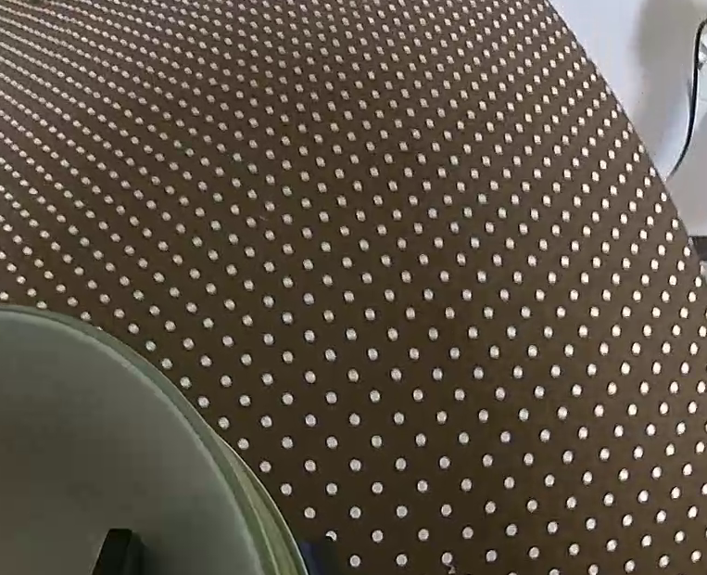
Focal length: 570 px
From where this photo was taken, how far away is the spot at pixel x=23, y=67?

Maybe 34.2 cm.

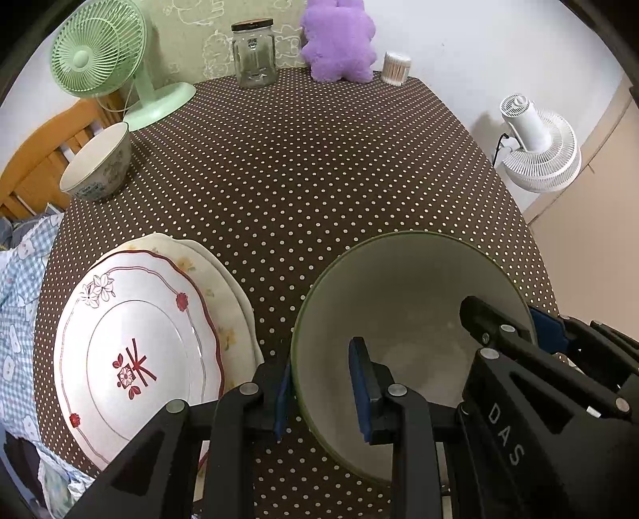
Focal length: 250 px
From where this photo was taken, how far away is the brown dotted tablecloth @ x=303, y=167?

Maybe 24.8 cm.

